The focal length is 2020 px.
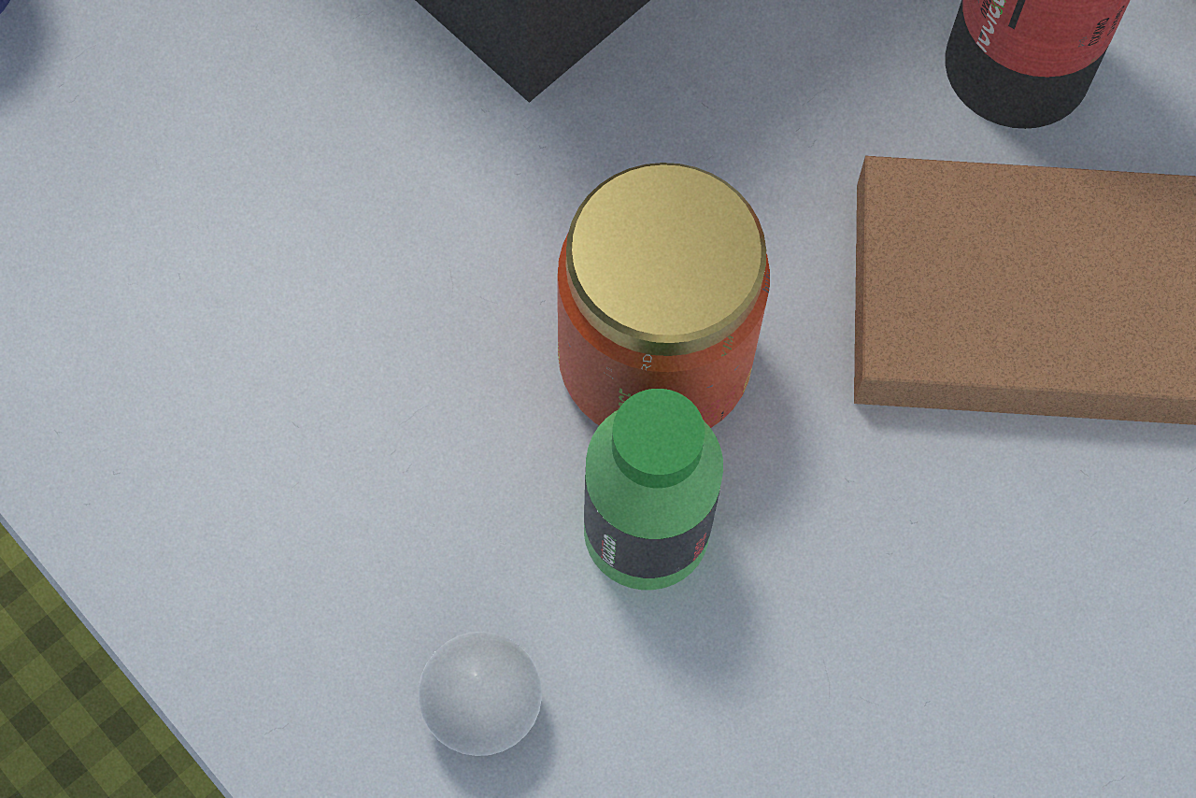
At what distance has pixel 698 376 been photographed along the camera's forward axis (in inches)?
27.50

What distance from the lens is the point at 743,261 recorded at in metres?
0.684

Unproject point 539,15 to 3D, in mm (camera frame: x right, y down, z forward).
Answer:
(-22, -145, 763)

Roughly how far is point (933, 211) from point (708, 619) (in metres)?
0.179

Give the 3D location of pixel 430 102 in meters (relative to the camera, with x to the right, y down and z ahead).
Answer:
(-0.068, -0.120, 0.813)

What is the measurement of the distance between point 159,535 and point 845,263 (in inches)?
11.11

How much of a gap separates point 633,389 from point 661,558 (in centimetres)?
6.0

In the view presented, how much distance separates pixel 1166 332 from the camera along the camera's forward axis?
0.752 metres

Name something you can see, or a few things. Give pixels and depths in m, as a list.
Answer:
- jar [661, 291]: 0.679 m
- ball [479, 693]: 0.679 m

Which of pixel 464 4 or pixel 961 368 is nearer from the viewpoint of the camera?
pixel 961 368

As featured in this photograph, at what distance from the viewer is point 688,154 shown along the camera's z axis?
806mm

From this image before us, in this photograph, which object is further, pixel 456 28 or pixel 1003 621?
pixel 456 28

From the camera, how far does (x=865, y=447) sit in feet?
2.495

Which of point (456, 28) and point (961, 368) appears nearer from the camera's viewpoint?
point (961, 368)

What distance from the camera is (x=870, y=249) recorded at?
0.763 m

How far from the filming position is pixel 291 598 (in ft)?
2.410

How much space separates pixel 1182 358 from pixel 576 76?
263 millimetres

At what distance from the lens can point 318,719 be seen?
71.8 centimetres
